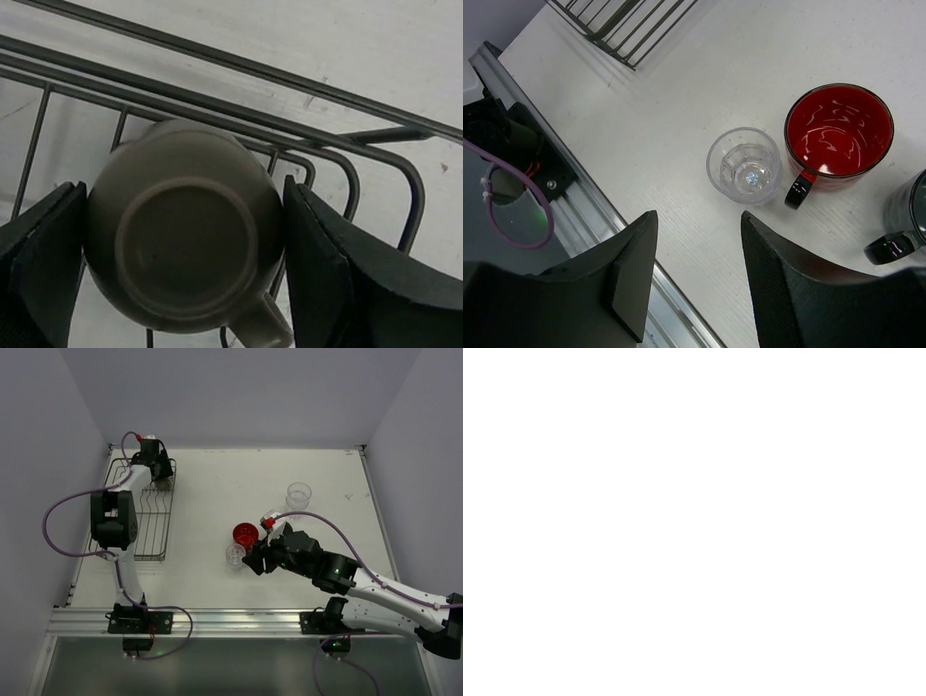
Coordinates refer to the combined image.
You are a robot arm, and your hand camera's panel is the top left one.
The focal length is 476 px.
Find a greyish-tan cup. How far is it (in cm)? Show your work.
Pixel: (185, 240)
Edge pixels: (85, 253), (283, 236)
Size in the image = √((283 − 85)² + (253 − 236)²) = 199 px
True size ≈ 5.6 cm
Distance = focal length × true size ÷ size in the image = 476 × 5.6 ÷ 199 = 13.4 cm
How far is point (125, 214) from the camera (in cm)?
12.5
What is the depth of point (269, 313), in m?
0.140
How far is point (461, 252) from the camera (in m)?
0.218
